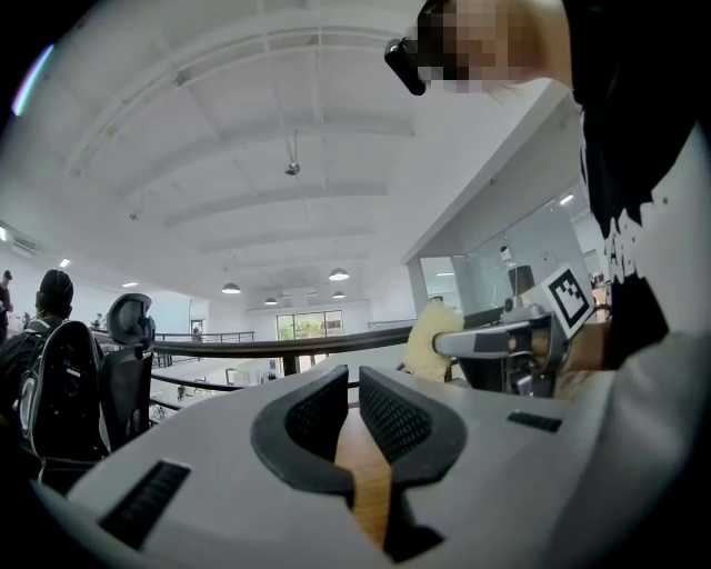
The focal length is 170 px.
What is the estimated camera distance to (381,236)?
4.52 m

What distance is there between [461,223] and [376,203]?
2119 millimetres

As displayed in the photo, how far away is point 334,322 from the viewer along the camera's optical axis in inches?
277.19

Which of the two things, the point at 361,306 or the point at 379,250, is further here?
the point at 361,306

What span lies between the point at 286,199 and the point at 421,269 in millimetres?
3407

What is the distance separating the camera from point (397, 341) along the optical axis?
2.567 feet

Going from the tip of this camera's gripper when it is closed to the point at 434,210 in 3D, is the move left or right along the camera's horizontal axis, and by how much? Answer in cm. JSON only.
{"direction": "right", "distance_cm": 105.8}

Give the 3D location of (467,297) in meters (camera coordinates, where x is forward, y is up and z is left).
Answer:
(3.780, -0.318, -2.849)

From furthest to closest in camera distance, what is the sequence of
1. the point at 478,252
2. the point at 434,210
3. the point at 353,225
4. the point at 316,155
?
the point at 353,225 > the point at 478,252 > the point at 316,155 > the point at 434,210

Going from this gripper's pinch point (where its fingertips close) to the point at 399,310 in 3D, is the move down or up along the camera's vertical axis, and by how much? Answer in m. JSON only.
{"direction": "down", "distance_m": 0.653}

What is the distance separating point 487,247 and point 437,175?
2.56 m

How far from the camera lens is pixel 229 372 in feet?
22.00

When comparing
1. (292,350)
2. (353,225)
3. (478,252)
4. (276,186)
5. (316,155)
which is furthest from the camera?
(353,225)

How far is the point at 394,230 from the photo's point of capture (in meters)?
3.52

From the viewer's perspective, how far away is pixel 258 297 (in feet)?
20.86

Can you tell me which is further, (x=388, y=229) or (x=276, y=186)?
(x=388, y=229)

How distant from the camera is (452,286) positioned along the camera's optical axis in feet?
13.25

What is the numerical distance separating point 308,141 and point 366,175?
1.33 metres

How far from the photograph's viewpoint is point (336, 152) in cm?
244.9

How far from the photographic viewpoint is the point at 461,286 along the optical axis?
3863 millimetres

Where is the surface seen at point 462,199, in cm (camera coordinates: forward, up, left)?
(157.3, 95.8, -121.2)

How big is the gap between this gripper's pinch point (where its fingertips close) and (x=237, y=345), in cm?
85.9

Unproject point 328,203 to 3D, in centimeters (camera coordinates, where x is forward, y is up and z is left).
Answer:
(374.8, 193.0, 62.4)

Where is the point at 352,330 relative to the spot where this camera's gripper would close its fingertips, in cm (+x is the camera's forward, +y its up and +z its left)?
(682.0, -188.5, 8.2)

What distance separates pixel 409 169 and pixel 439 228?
3.860 feet

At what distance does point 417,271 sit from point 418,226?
1.44 meters

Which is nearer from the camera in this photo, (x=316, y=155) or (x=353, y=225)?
(x=316, y=155)
